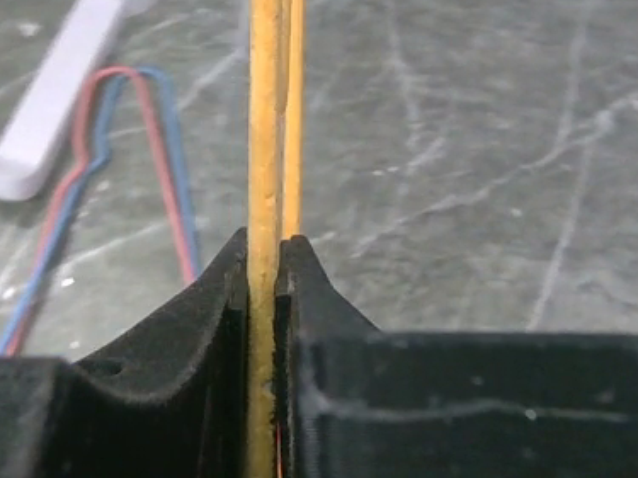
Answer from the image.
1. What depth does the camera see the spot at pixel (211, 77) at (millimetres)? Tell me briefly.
Its depth is about 447 mm.
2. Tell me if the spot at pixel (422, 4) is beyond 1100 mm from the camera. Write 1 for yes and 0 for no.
0
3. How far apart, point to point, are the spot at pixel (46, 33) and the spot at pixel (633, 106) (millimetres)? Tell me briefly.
422 mm
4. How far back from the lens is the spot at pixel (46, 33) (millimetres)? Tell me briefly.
Roughly 443 mm.
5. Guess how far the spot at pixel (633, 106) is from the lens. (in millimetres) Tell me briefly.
It's about 485 mm away.
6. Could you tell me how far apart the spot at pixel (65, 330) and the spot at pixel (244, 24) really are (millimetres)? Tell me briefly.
Roughly 241 mm.
